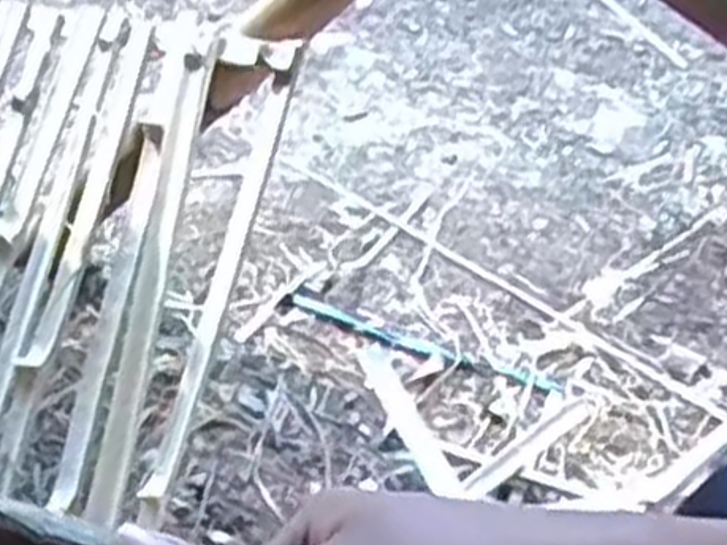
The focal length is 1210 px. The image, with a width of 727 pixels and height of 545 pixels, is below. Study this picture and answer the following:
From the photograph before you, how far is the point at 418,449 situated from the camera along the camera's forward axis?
1.00 metres

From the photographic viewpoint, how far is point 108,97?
1.11 meters

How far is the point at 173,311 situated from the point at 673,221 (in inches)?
23.45

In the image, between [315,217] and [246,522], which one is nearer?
[246,522]

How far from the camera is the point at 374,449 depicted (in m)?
1.18

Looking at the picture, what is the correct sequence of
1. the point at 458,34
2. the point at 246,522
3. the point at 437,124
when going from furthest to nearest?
the point at 458,34 > the point at 437,124 > the point at 246,522

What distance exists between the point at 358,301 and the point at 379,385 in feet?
1.05

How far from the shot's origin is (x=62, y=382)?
4.026 ft

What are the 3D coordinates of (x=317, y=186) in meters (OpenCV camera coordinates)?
(-0.058, -0.109, 1.523)

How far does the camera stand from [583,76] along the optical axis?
5.688 ft

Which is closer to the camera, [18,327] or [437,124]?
[18,327]

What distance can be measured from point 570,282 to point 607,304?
5.8 cm

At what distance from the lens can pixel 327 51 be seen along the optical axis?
1.79 metres

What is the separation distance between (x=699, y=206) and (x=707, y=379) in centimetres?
29.7

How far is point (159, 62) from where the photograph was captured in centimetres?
107.1

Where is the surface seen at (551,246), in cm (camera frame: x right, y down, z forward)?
(22.2, -3.1, 143.9)

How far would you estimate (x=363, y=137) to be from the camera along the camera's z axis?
64.35 inches

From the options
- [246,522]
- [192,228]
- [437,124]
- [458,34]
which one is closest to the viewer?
[246,522]

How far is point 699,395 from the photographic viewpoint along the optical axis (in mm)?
1216

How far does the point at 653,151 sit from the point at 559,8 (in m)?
0.40

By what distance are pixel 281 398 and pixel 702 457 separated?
16.06 inches

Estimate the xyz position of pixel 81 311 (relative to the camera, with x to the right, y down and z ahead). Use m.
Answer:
(-0.317, 0.044, 1.347)

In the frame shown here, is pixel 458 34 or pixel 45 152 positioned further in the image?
pixel 458 34
